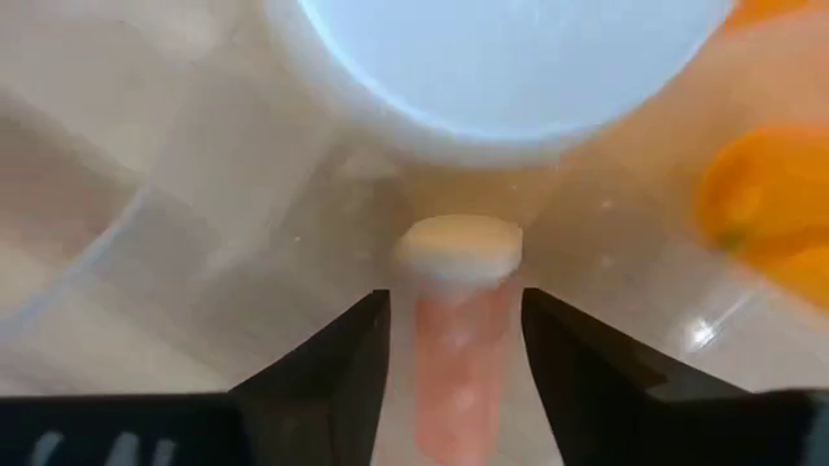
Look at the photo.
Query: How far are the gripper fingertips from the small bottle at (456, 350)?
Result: About 0.6 in.
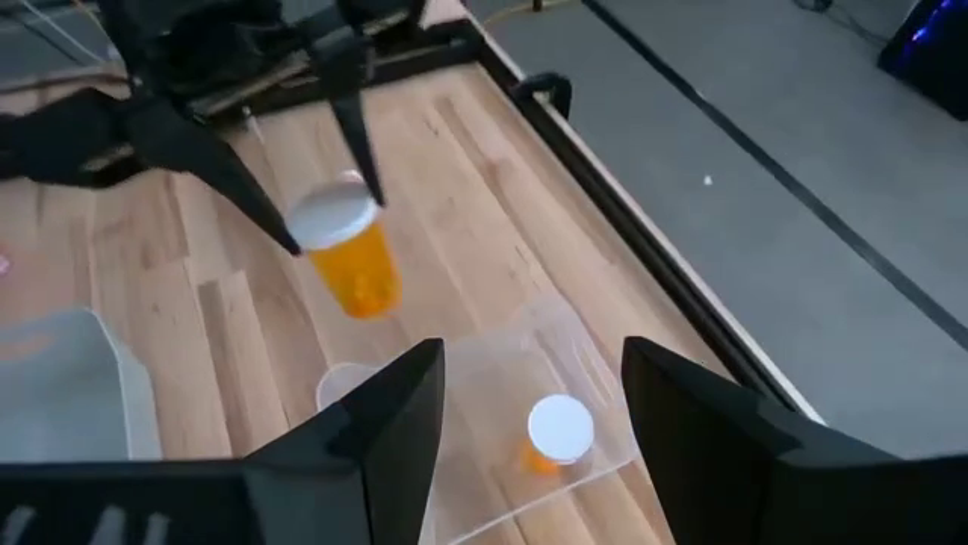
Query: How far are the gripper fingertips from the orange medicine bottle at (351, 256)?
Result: About 6.4 in.
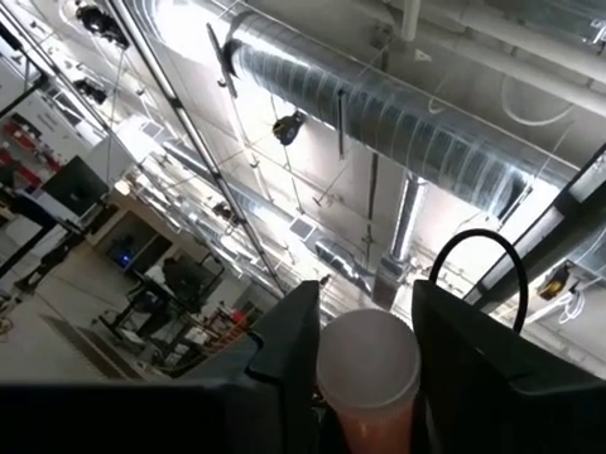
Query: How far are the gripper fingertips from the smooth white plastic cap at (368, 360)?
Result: About 0.9 in.
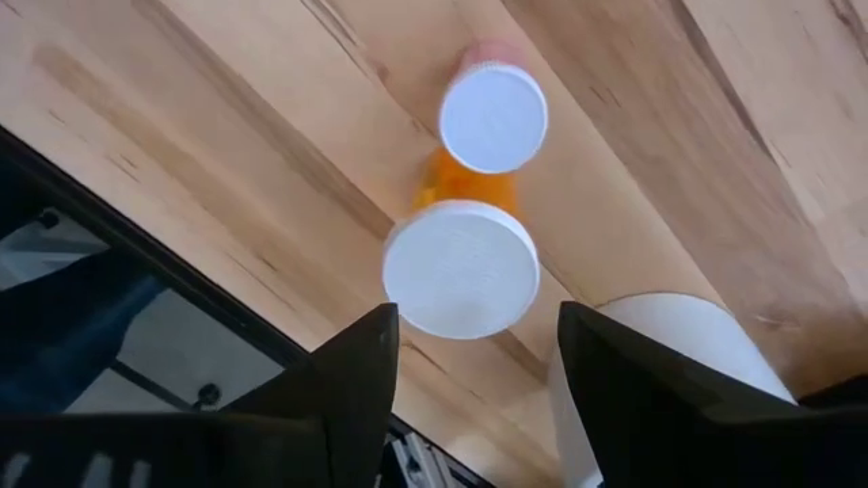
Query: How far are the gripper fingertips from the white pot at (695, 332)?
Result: About 5.0 in.
